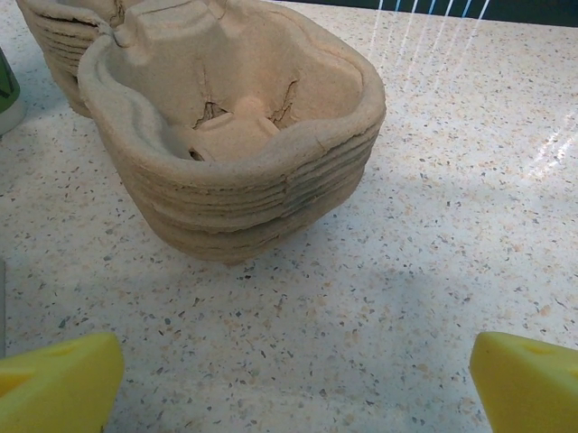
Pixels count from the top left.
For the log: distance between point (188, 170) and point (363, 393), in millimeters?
117 mm
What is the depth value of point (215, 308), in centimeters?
17.0 cm
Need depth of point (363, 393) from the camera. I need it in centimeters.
14.9 cm
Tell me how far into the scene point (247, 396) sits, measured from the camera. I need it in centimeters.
14.7 cm
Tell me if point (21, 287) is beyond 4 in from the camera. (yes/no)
Yes
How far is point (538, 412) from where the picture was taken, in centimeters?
7.0 cm
